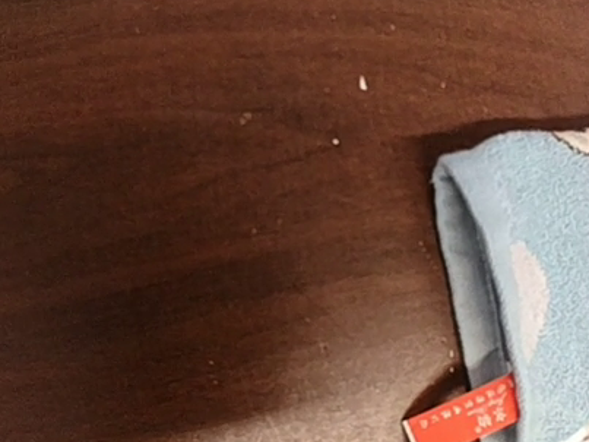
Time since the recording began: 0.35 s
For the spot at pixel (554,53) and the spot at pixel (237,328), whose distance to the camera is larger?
the spot at pixel (554,53)
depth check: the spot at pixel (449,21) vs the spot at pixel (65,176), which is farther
the spot at pixel (449,21)
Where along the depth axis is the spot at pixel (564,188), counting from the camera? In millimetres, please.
150 mm
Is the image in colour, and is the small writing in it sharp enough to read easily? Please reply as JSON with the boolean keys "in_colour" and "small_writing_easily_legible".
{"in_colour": true, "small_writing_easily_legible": false}
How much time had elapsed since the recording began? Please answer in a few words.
0.35 seconds.
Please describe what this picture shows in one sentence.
The picture shows a dark brown wooden surface scattered with a few small light specks, with a folded light blue cloth bearing a red tag at the right side.
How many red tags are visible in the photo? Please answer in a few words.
One red tag.
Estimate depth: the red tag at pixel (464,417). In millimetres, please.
144 mm
